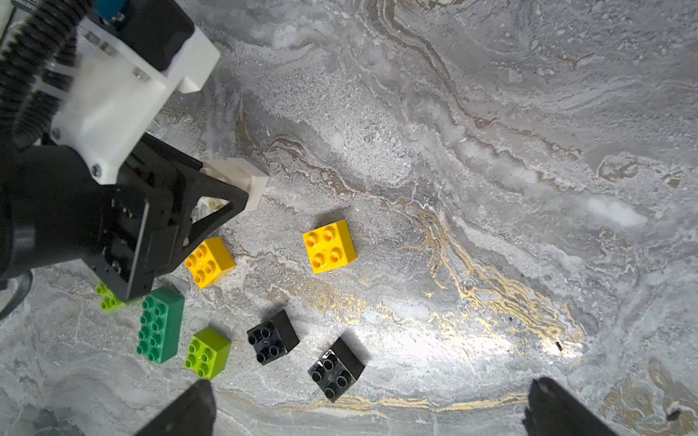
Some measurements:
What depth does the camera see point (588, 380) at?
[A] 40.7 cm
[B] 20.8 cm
B
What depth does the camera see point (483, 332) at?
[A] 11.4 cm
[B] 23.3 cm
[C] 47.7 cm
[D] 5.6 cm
B
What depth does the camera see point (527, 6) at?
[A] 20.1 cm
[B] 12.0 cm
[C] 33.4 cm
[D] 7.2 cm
A
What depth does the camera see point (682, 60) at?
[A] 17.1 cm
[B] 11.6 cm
A
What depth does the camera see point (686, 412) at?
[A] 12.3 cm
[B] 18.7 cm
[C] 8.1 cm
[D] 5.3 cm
B
